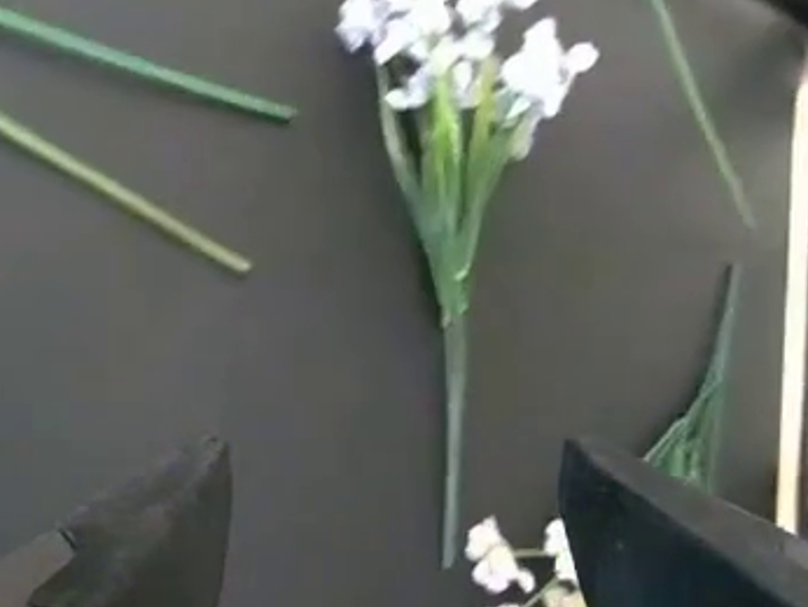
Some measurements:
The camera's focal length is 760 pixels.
What's the lateral misalignment of the white spray @ x=461, y=57 relative to the jaws? In inches, please. Something like 2.2 inches to the right.
Along the tool's pointing axis, how far past the tip is the white spray @ x=461, y=57? In inches, please. Approximately 13.2 inches.
Looking through the wrist camera, do I go up or down to face the white spray @ x=461, y=57 head-on? Needs to go up.
